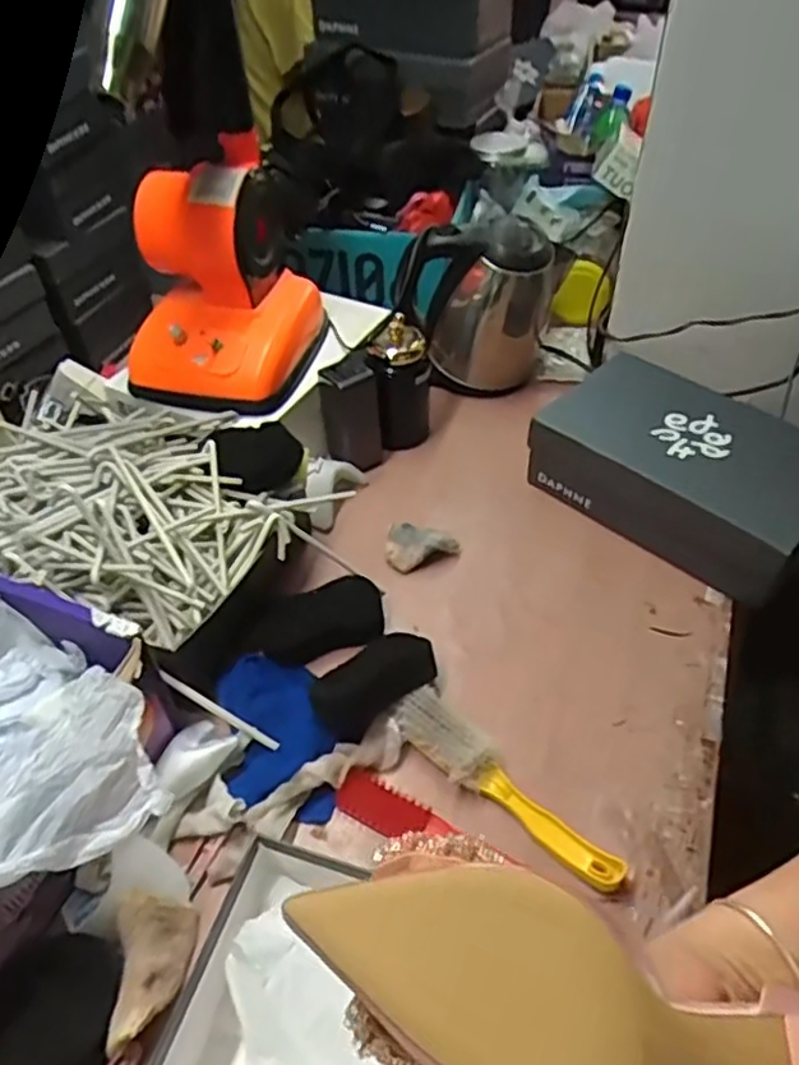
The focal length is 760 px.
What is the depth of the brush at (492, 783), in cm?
62.6
